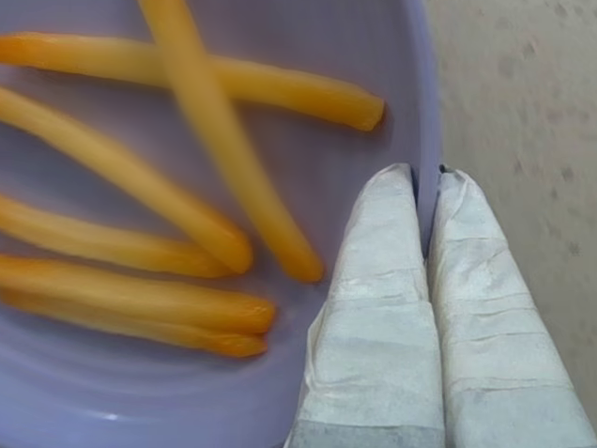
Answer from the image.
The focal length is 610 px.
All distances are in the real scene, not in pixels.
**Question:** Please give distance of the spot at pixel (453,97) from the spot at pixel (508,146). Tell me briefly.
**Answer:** 2.0 centimetres

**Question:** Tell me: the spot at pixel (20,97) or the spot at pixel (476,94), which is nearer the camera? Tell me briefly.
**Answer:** The spot at pixel (476,94), it seems.

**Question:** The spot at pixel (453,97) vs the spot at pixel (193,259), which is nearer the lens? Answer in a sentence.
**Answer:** That would be the spot at pixel (453,97).

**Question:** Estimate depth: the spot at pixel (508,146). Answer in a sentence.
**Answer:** The spot at pixel (508,146) sits about 15.3 centimetres away.

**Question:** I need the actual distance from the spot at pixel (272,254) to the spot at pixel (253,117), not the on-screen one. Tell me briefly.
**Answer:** 3.7 centimetres

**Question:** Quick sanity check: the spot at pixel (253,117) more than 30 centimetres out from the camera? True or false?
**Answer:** False.

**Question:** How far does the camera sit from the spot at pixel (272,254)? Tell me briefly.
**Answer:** Somewhere near 16.8 centimetres.

